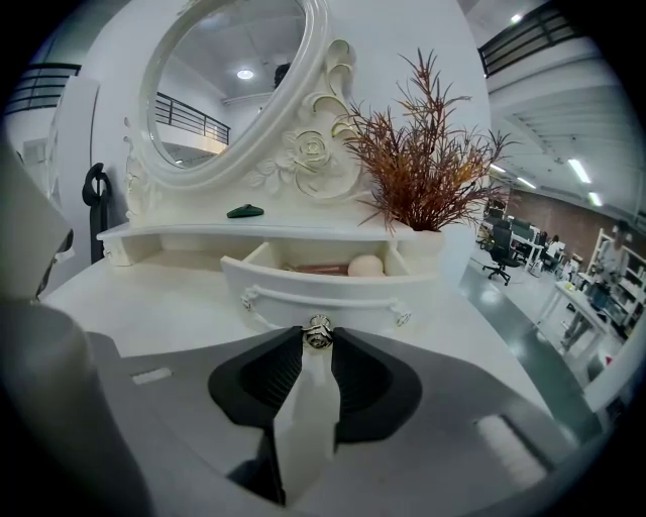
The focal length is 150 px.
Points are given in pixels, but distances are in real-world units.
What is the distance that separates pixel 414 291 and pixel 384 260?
0.062 m

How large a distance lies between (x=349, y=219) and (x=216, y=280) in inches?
8.48

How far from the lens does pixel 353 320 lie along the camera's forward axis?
112 mm

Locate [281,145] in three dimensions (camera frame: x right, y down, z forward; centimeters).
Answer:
(-7.0, -18.3, 22.1)

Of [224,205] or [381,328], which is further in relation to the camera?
[224,205]

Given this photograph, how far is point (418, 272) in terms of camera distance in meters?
0.216

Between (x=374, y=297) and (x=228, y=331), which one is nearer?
(x=374, y=297)

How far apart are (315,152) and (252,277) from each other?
8.04 inches

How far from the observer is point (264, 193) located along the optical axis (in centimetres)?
25.7

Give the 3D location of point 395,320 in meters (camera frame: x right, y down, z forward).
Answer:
(0.061, 0.055, 0.115)

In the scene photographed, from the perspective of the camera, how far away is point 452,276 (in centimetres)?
23.4

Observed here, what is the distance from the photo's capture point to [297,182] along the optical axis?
0.797 feet

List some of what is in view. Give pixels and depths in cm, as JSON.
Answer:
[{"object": "dried red plant", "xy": [424, 167], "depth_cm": 14.9}, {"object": "small drawer", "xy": [323, 290], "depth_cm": 10.8}]

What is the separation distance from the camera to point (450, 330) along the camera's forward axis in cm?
13.3

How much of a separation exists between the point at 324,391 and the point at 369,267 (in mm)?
127

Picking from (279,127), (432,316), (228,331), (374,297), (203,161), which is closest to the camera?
(374,297)

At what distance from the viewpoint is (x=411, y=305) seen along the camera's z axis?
0.114 m

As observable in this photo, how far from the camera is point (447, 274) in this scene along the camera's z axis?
23.9cm
